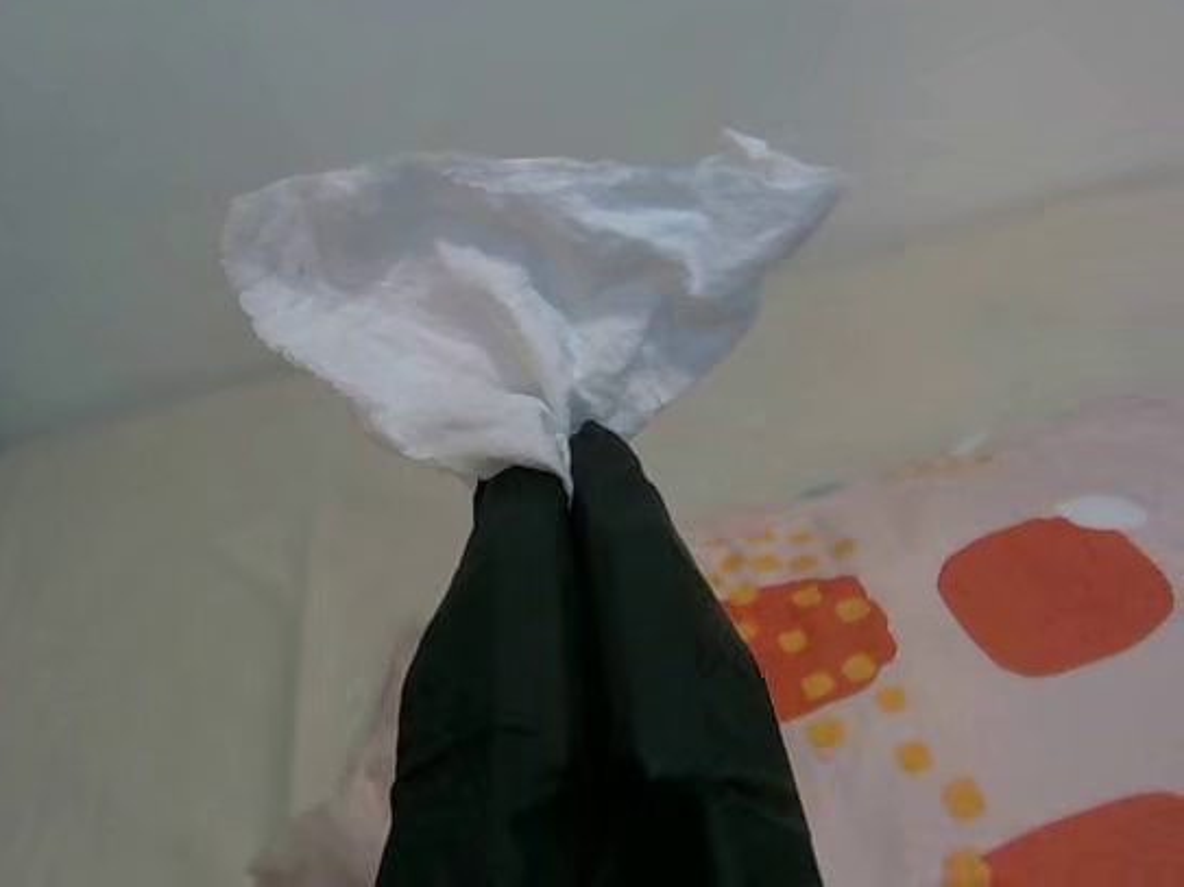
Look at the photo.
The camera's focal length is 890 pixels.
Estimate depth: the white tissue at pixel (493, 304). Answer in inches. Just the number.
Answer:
4.5
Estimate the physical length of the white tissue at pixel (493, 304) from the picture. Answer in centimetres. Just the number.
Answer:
6.6
